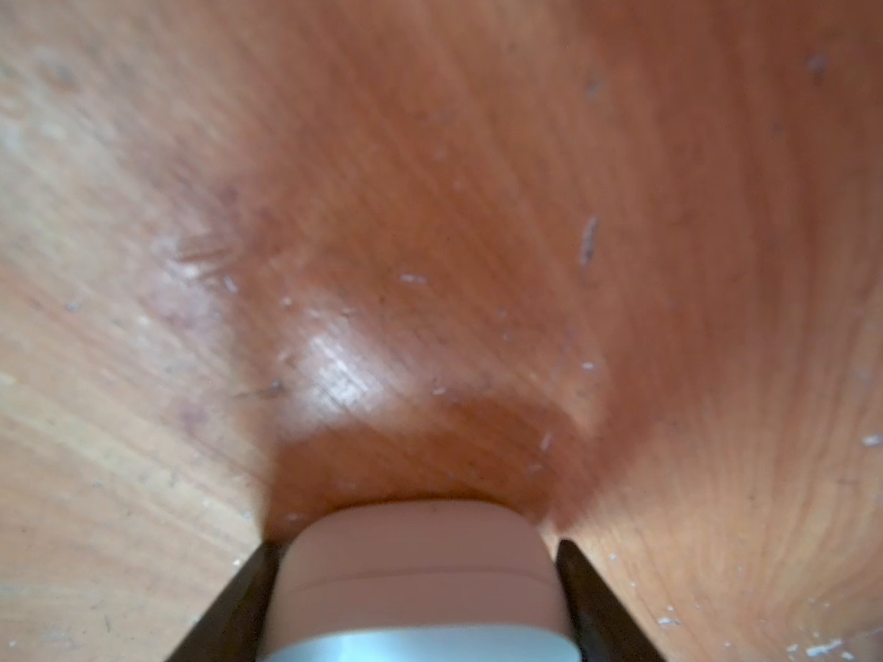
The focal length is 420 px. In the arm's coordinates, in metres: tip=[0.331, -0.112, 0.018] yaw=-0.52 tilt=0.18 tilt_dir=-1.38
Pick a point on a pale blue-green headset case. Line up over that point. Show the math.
Pale blue-green headset case: pixel (417, 584)
Spot straight below the gripper: (414, 562)
Gap right in the picture: about -0.002 m
Gap up in the picture: about 0.023 m (measured in the arm's xy plane; from this camera angle, the point appears below the landing spot)
Picture right, in the arm's axes = (cos(yaw), sin(yaw)) = (cos(-0.52), sin(-0.52)) = (0.868, -0.497)
Picture up, in the arm's axes = (-sin(yaw), cos(yaw)) = (0.497, 0.868)
Move = gap right * picture right + gap up * picture up = -0.002 * (0.868, -0.497) + 0.023 * (0.497, 0.868) = (0.010, 0.021) m
Target = tip + move = (0.331, -0.112) + (0.010, 0.021) = (0.341, -0.091) m
Length of the move = sqrt(0.010^2 + 0.021^2) = 0.023 m
Lined up already (within 0.02 m)? 0.023 >= 0.02, so no
